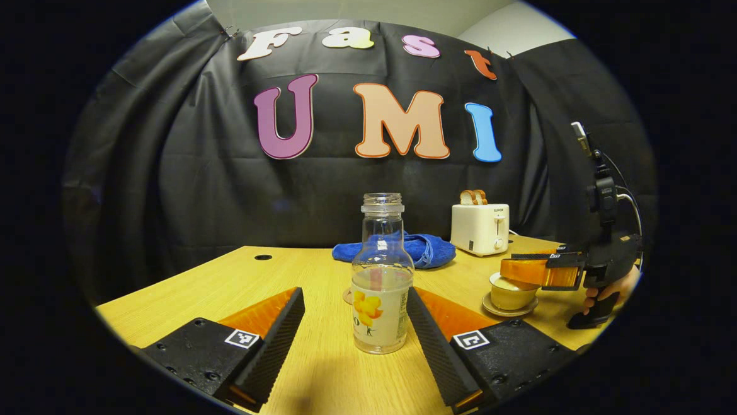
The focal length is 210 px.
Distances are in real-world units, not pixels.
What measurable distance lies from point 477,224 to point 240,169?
790 millimetres

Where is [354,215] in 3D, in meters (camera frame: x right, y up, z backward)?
(-0.047, -0.030, -0.662)

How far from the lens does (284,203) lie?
2.092 feet

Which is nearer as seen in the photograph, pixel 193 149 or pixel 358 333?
pixel 358 333

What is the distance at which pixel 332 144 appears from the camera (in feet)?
2.068

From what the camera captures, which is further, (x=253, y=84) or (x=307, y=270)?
(x=253, y=84)

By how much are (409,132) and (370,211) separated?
57.2 centimetres

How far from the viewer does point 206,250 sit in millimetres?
582

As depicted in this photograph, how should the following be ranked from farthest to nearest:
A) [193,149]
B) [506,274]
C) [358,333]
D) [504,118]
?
[504,118] → [193,149] → [506,274] → [358,333]

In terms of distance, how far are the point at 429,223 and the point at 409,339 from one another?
534 mm

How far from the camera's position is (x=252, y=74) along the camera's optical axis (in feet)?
1.805

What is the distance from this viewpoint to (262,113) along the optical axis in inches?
22.86

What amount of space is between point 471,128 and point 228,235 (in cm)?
104.8

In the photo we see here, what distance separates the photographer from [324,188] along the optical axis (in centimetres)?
64.6

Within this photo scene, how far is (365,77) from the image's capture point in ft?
1.993

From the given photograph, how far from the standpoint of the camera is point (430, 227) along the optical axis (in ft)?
2.245

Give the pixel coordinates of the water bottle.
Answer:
[382,275]

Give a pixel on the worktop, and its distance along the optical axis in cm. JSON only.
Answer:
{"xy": [307, 268], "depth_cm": 46.2}

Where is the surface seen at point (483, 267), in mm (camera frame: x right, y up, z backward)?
(281, -164, -414)

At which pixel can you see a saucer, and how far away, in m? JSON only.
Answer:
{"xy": [509, 309], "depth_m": 0.184}
